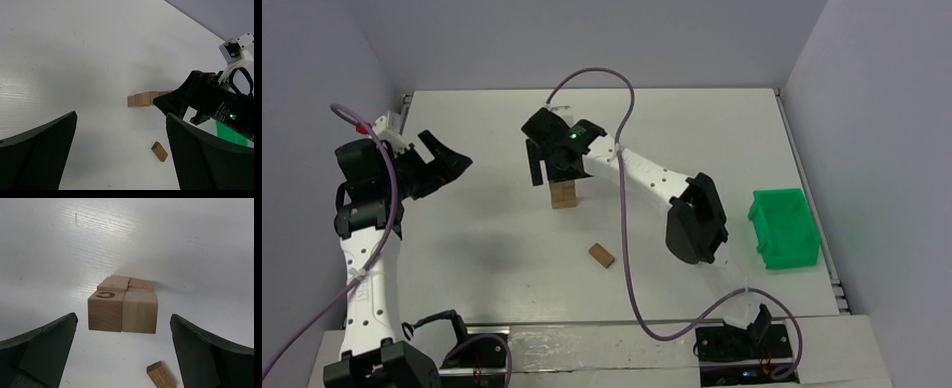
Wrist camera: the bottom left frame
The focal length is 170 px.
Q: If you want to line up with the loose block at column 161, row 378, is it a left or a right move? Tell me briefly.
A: My answer: right.
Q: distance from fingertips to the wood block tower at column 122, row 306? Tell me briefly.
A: The fingertips are 1.6 centimeters from the wood block tower at column 122, row 306.
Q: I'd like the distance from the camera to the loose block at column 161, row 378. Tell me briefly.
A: Maybe 28.4 centimeters.
